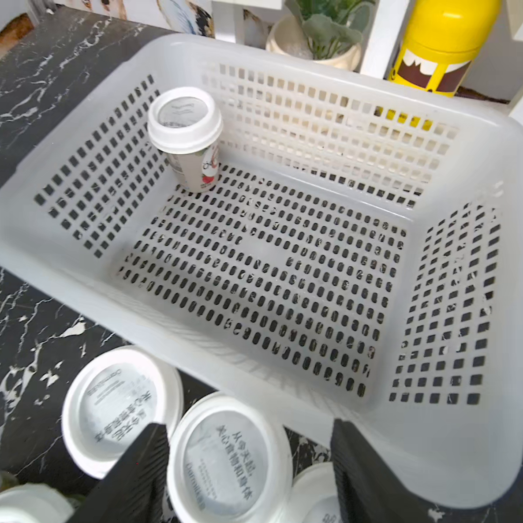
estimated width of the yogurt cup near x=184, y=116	0.06 m
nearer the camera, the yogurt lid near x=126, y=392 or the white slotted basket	the yogurt lid
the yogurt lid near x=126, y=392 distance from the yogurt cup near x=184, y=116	0.23 m
